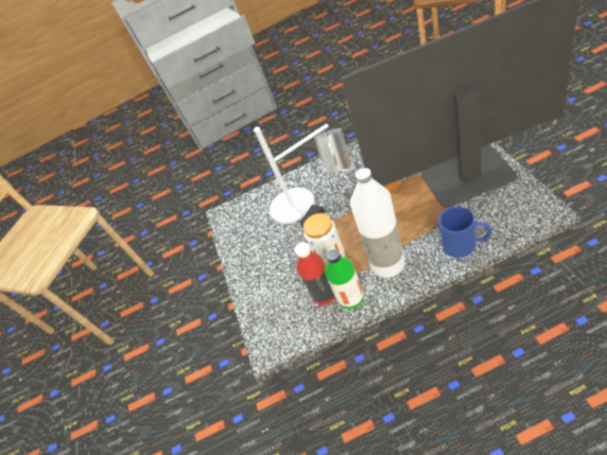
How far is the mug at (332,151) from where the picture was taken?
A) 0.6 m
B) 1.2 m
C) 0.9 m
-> B
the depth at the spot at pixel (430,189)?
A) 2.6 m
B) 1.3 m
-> B
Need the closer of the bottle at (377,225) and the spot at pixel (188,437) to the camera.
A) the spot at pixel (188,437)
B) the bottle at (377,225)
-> B
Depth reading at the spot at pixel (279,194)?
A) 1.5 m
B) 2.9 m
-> A
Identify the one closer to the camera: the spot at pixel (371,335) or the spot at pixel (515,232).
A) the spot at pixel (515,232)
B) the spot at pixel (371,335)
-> A
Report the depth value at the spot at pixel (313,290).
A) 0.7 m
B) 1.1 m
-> B
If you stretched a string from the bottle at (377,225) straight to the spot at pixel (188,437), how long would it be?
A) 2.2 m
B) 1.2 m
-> B
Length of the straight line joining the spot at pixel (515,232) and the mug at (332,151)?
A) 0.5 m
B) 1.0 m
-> A
